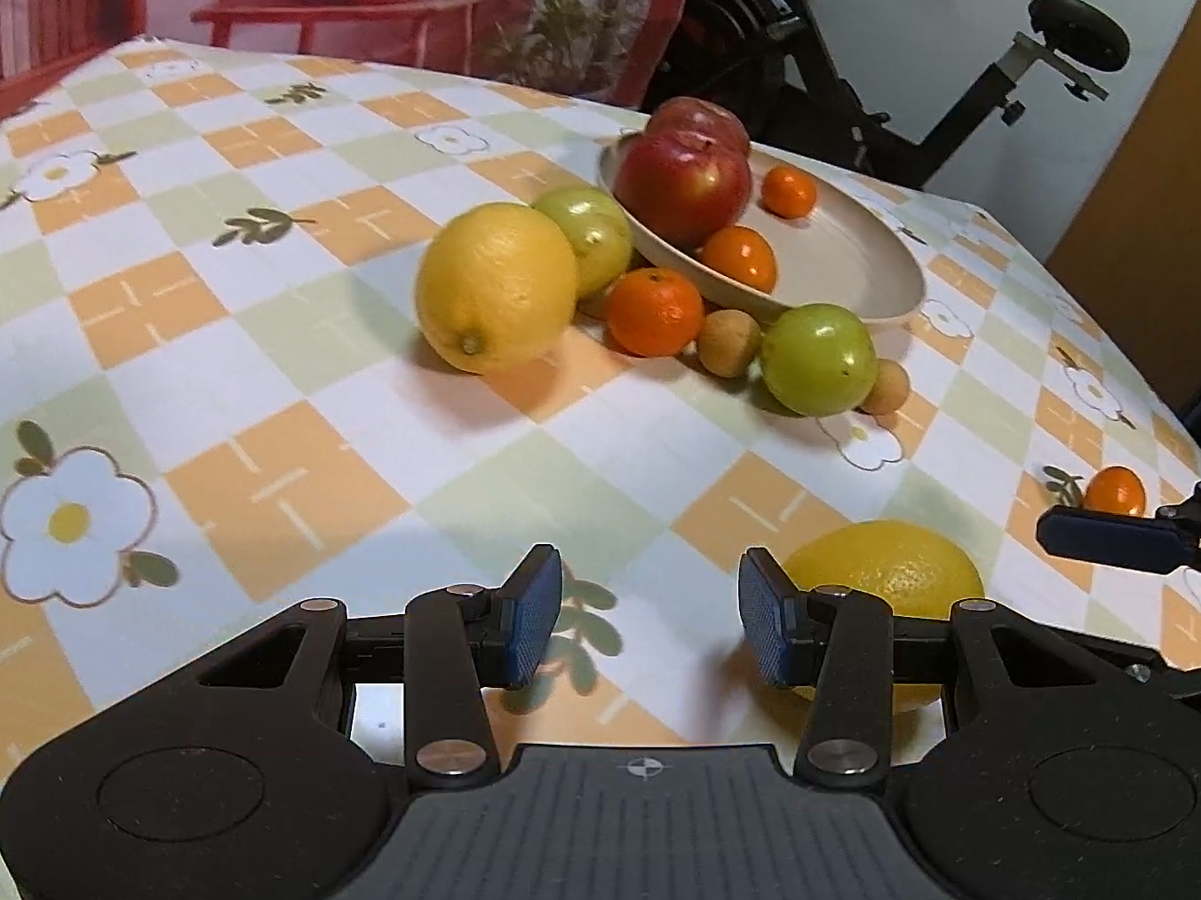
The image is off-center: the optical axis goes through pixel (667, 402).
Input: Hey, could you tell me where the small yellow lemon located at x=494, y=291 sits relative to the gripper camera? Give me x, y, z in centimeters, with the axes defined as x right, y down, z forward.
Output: (-4.6, -3.4, 19.4)
